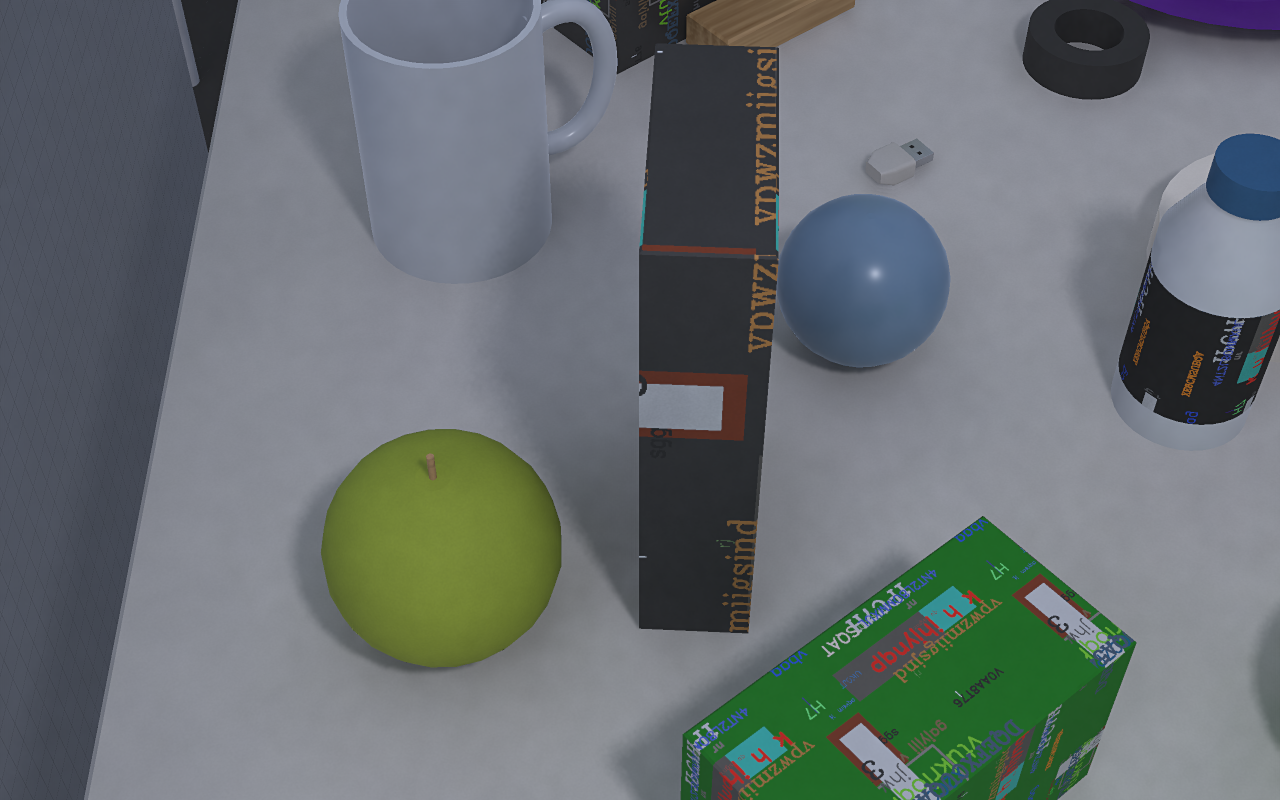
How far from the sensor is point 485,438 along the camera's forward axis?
57.8 cm

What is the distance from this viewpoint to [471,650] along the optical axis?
55.8 cm

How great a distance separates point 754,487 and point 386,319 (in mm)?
222

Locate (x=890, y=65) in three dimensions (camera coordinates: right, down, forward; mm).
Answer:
(118, -157, 815)

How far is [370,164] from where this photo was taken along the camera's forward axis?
68.9 centimetres

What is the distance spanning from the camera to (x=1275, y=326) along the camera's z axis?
0.613 meters

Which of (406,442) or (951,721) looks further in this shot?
(406,442)

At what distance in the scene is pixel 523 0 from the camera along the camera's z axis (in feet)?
2.232

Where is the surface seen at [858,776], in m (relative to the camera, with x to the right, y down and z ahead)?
(0.060, 0.103, 0.476)

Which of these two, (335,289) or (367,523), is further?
(335,289)

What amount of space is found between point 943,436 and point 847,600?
87mm

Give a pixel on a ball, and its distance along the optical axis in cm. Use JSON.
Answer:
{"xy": [863, 280], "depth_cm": 63.6}

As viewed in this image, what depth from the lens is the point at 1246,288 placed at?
59.3 cm

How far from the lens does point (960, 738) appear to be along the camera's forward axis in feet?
1.588

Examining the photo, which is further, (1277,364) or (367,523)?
(1277,364)

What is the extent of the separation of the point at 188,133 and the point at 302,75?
44.0 centimetres

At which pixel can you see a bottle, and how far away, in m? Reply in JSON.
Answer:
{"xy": [1207, 305], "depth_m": 0.602}

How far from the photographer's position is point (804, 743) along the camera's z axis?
1.584 ft

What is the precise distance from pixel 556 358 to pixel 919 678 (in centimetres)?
24.2
